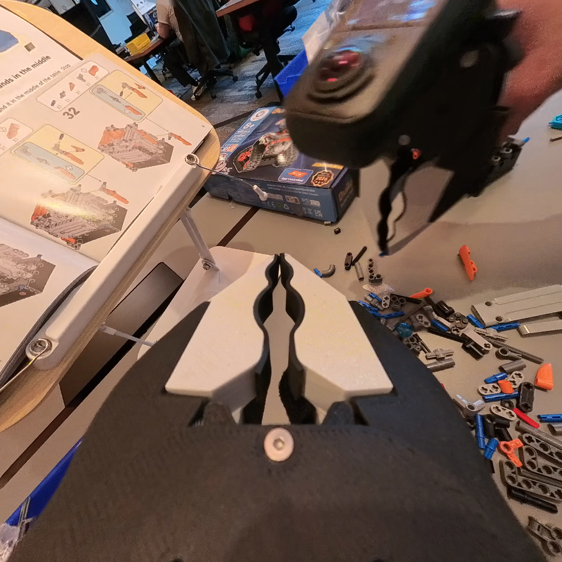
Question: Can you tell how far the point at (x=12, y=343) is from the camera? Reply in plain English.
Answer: From the viewpoint of this photo, the point at (x=12, y=343) is 14.5 centimetres away.

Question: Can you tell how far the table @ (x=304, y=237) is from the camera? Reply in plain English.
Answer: From the viewpoint of this photo, the table @ (x=304, y=237) is 36.6 centimetres away.

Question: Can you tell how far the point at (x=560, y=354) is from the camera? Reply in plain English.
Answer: From the viewpoint of this photo, the point at (x=560, y=354) is 19.6 centimetres away.

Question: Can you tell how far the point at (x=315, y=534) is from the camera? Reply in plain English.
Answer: From the viewpoint of this photo, the point at (x=315, y=534) is 3.8 centimetres away.

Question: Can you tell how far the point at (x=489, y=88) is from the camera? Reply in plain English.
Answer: From the viewpoint of this photo, the point at (x=489, y=88) is 10.7 centimetres away.

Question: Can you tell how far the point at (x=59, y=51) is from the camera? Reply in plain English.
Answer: From the viewpoint of this photo, the point at (x=59, y=51) is 22.0 centimetres away.

